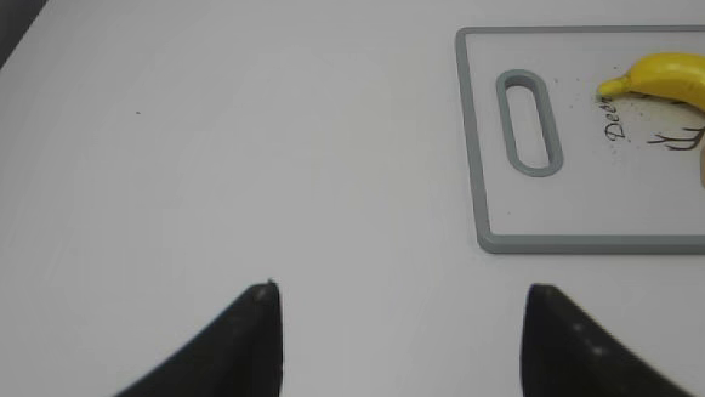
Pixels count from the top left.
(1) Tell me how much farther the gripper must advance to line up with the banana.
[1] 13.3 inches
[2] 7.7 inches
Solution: 1
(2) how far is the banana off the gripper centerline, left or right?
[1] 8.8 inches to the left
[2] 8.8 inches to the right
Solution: 2
